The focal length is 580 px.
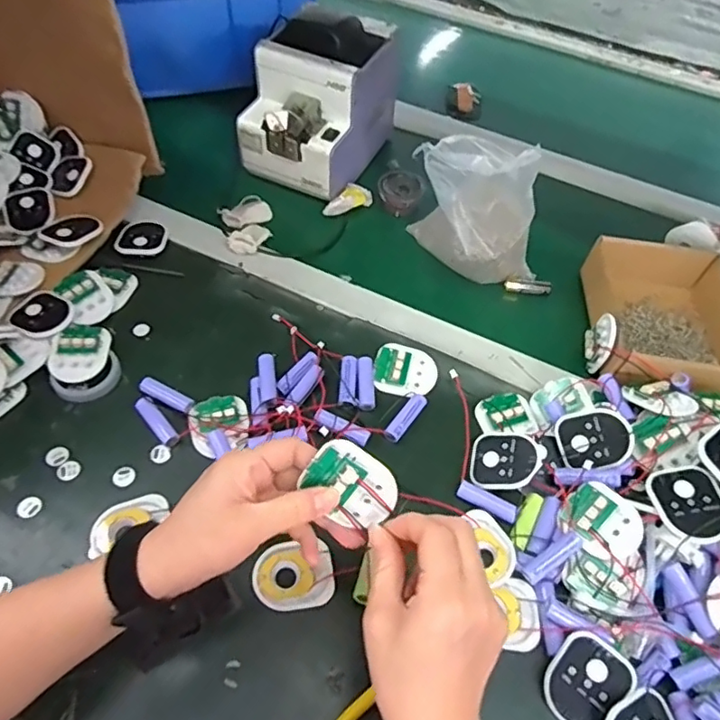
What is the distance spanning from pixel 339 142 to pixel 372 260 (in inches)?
5.59

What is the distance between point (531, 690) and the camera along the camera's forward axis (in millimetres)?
399

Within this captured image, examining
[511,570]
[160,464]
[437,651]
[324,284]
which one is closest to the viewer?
[437,651]

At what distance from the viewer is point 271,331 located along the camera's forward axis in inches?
22.07

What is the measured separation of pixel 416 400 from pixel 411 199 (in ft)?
0.879

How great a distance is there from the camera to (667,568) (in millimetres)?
422

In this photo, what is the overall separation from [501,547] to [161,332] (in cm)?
36.4

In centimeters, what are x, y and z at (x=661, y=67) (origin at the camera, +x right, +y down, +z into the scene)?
(47.7, -46.3, 91.5)

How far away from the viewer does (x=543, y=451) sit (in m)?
0.490

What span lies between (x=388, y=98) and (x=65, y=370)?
1.616 feet

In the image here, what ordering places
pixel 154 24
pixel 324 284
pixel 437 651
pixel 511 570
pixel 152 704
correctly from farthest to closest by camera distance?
pixel 154 24
pixel 324 284
pixel 511 570
pixel 152 704
pixel 437 651

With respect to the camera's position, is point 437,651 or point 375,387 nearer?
point 437,651

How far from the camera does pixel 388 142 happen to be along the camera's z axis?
77.2cm

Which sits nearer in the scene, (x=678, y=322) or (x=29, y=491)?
(x=29, y=491)

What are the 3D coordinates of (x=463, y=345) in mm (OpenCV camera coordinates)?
(100, -14, 560)

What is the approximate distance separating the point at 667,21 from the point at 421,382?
0.943 metres

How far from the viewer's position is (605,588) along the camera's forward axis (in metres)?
0.419

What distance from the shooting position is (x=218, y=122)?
82.0 centimetres

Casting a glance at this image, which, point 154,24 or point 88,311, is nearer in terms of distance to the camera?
point 88,311

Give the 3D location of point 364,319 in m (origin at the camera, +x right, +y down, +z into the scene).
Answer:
(0.004, -0.040, 0.574)

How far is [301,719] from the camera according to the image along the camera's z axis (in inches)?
14.84

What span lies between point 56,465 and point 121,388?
0.083 m

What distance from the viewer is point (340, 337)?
22.02 inches
